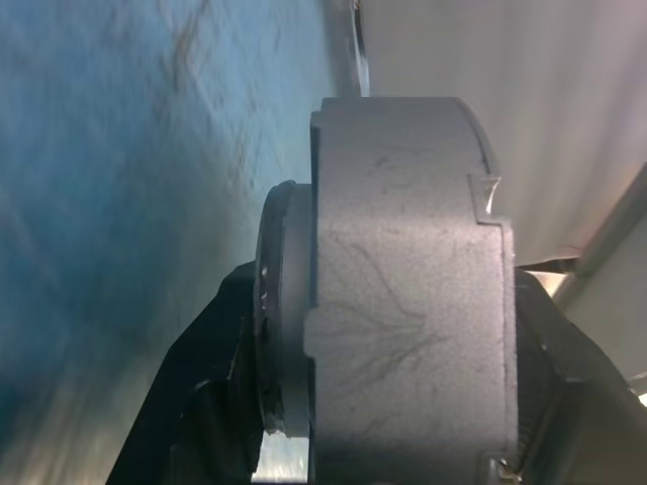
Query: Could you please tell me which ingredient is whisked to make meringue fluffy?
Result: Egg whites
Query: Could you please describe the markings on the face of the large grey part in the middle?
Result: Dark, branching scuffs and smudges
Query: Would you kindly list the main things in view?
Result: A grey rounded part, black gripper fingers, a worn blue surface and a pale, blurry background are in view.
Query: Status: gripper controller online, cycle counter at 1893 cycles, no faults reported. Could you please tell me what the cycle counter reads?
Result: The cycle counter reads 1893 cycles.
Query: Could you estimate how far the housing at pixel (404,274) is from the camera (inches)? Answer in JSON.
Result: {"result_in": 2.3}
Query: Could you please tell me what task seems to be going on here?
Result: Gripping or handling a grey part
